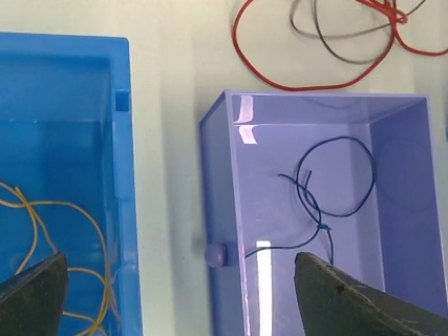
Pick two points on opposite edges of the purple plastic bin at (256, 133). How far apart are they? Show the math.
Real size ≈ 18.0 cm
Opposite edges: (208, 263), (439, 242)
Apparent size = √((439 − 208)² + (263 − 242)²) = 232 px
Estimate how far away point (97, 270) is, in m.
0.32
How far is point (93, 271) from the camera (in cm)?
31.7
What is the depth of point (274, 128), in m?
0.36
